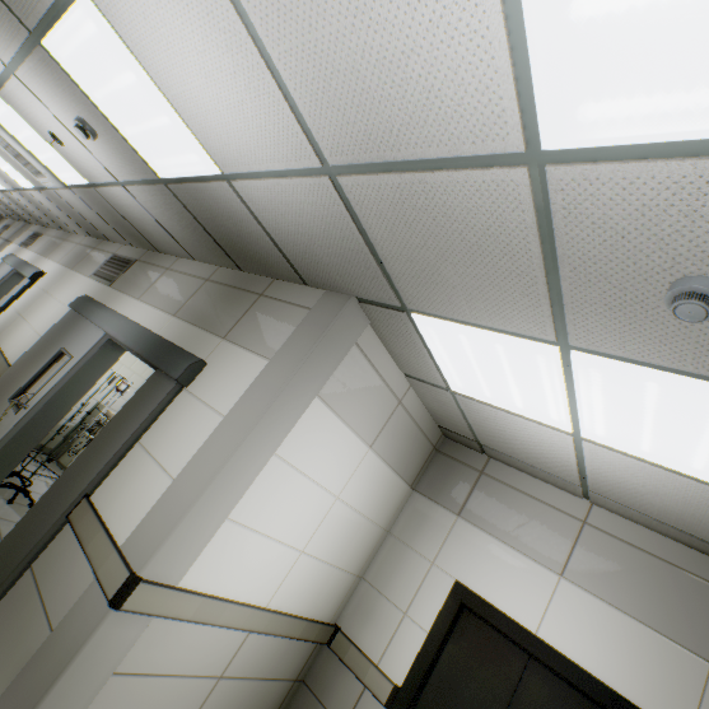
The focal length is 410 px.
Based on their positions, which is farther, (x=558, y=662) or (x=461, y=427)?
(x=461, y=427)

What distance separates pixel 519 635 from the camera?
124 inches

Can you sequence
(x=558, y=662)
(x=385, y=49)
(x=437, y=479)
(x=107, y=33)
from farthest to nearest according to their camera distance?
(x=437, y=479), (x=558, y=662), (x=107, y=33), (x=385, y=49)

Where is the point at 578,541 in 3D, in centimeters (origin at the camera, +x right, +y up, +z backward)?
(192, -160, -336)

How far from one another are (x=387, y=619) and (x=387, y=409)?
1956mm

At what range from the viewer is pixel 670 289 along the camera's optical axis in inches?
51.6

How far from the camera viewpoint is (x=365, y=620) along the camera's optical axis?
3785 millimetres

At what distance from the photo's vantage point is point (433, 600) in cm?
362

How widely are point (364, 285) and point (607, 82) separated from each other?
1798 millimetres

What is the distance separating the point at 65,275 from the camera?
6.79 m

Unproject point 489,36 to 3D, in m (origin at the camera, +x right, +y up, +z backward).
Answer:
(0.36, 0.85, -1.09)

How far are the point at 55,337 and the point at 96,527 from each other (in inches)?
130

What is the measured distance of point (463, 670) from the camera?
130 inches

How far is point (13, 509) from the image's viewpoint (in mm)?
4727

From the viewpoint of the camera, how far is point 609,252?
1387 mm

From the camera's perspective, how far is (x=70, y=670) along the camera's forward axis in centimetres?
218

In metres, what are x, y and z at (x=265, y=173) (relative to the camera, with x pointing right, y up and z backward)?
(-0.49, 1.02, -2.34)

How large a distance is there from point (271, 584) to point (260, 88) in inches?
127

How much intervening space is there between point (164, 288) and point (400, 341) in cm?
297

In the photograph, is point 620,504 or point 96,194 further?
point 96,194

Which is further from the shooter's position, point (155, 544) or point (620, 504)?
point (620, 504)

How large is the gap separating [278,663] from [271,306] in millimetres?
3019

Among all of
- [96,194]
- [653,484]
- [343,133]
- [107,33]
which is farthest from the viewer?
[96,194]
